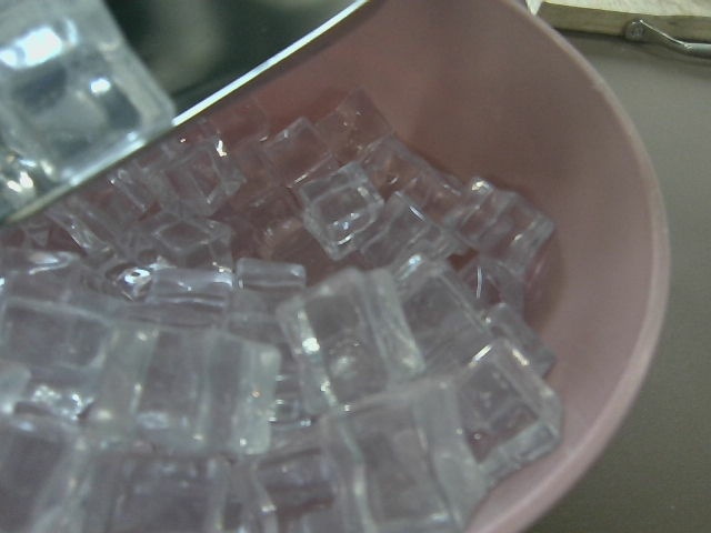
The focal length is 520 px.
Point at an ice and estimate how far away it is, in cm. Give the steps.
Pixel: (341, 202)
Opposite edges: (309, 230), (373, 187)
Size in pixels = √((373 − 309)² + (230 − 187)²) = 77 px
True size ≈ 3.0 cm
Distance = focal length × true size / size in pixels = 520 × 3.0 / 77 = 20.3 cm
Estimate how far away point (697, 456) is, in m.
0.194
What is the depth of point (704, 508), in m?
0.185
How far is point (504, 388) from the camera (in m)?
0.132
